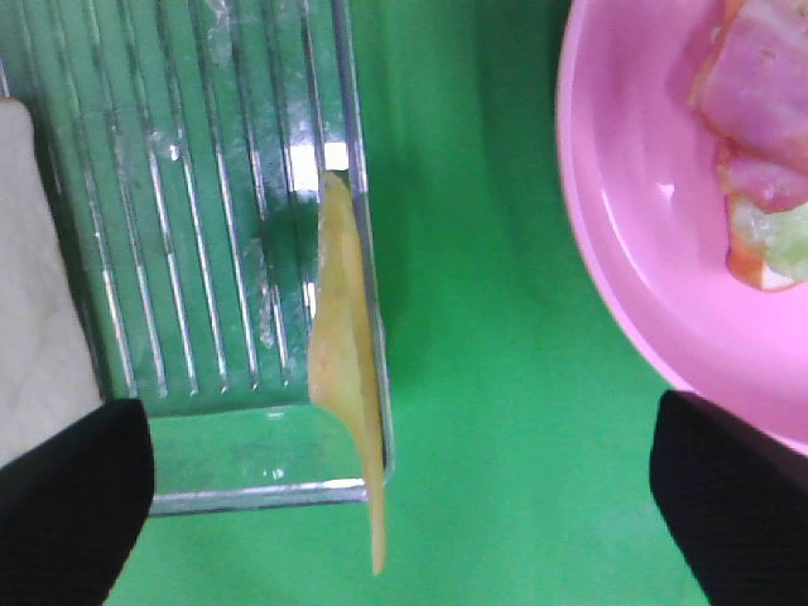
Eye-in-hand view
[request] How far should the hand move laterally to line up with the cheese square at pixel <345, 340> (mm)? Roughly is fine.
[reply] 16 mm to the left or so.
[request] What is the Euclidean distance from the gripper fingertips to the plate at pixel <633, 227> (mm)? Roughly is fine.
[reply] Estimated at 115 mm.
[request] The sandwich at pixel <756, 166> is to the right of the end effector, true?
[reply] yes
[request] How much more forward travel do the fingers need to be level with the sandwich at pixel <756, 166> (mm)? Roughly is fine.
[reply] Close to 67 mm.
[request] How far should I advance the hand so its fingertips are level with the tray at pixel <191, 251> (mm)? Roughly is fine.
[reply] 99 mm more.
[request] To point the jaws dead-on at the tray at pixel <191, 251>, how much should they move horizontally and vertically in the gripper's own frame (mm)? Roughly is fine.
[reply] Just 69 mm to the left and 5 mm up.
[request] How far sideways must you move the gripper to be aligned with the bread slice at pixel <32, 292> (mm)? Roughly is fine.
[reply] Looks like 113 mm to the left.
